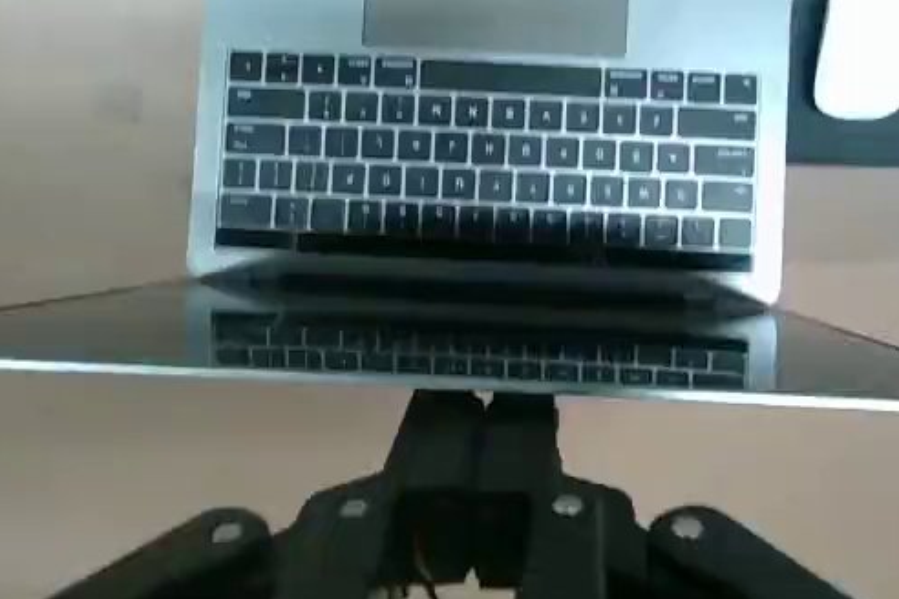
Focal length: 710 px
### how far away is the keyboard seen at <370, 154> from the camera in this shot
362 mm

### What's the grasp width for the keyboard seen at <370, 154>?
99 mm

